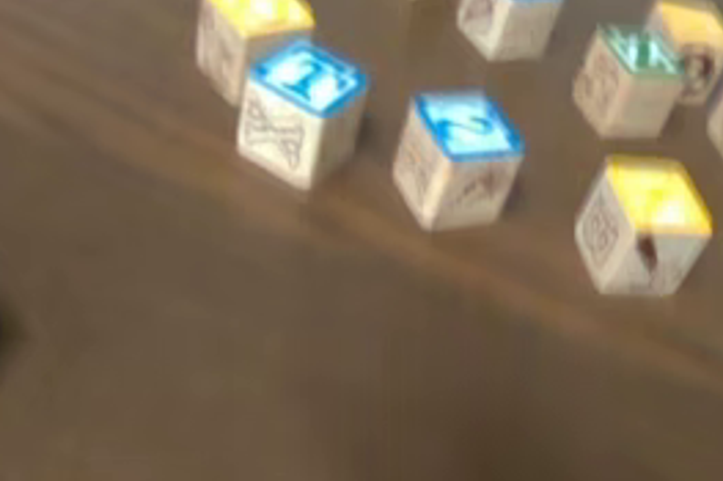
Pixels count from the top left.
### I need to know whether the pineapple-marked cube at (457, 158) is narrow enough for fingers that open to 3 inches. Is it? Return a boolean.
True

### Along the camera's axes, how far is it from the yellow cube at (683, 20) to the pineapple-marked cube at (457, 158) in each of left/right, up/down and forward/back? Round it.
4 inches left; 3 inches down; 4 inches back.

